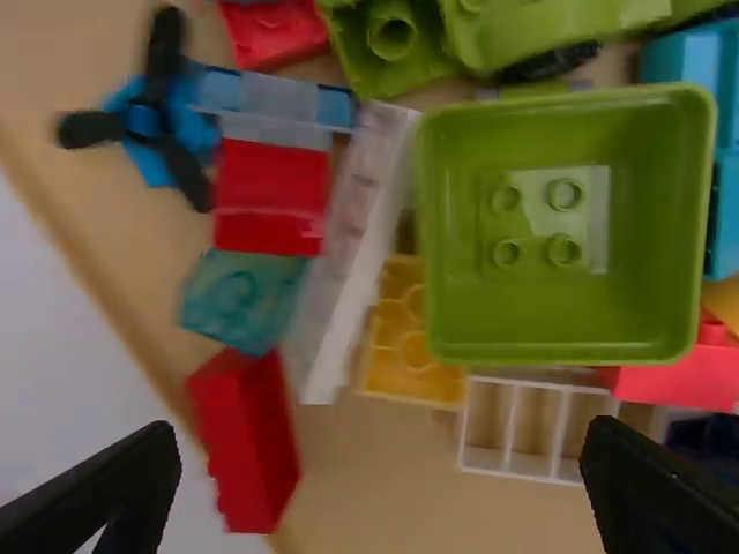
Question: Please determine how far apart the red block at 248,444 and the point at 584,513 are. Tell me briefly.
Answer: My estimate is 13.2 cm.

Question: Is it the case that the point at 570,30 is closer to the camera than the red block at 248,444?
Answer: Yes.

Question: I want to know how far the yellow block at 404,358 is from the camera. Tell me briefly.
Answer: 14.1 cm or so.

